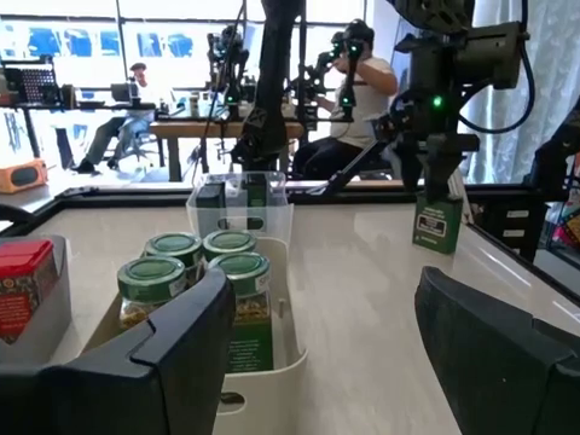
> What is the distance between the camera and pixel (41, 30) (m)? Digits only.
3.09
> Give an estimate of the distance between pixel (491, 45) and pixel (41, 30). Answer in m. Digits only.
3.67
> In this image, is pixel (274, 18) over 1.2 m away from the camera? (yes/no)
no
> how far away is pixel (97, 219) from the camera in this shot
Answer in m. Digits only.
0.71
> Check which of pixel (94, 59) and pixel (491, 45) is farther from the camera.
pixel (94, 59)
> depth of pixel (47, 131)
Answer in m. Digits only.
3.06
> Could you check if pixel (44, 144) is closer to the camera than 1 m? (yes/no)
no
